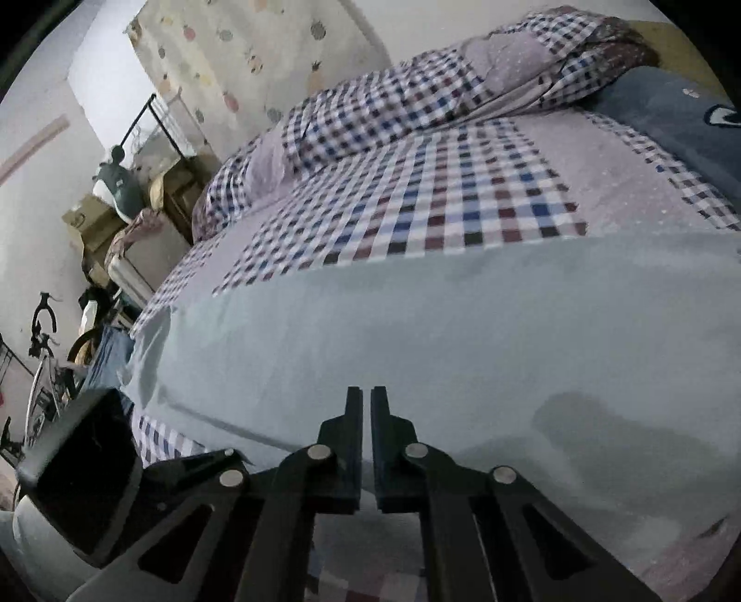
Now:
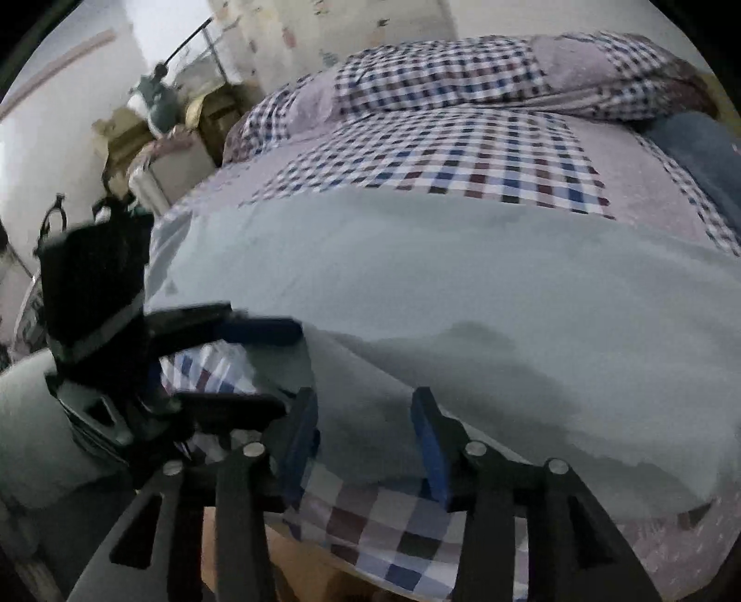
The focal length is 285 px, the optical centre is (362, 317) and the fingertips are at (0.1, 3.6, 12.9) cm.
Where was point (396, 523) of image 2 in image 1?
[402, 598]
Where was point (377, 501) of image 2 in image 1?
[385, 583]
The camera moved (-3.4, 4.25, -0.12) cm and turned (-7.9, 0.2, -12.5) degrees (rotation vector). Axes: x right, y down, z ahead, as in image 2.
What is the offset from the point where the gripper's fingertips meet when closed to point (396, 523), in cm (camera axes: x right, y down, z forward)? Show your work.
Match in image 1: (402, 598)
Lens distortion: too large to triangulate
Estimated depth ≈ 14.5 cm
Right of the camera ≈ 2.1 cm
Down from the camera ≈ 13.0 cm
From the fingertips = (right, down, depth) - fingertips = (2.1, 13.0, 14.5) - (0.1, 3.6, 12.9) = (2.0, 9.4, 1.6) cm
Between the fingers? no
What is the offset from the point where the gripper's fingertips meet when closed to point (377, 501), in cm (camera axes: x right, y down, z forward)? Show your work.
Match in image 1: (385, 583)
Lens distortion: too large to triangulate
Estimated depth ≈ 15.7 cm
Right of the camera ≈ 0.9 cm
Down from the camera ≈ 11.9 cm
From the fingertips = (right, down, depth) - fingertips = (0.9, 11.9, 15.7) - (0.1, 3.6, 12.9) = (0.8, 8.3, 2.8) cm
Between the fingers? no
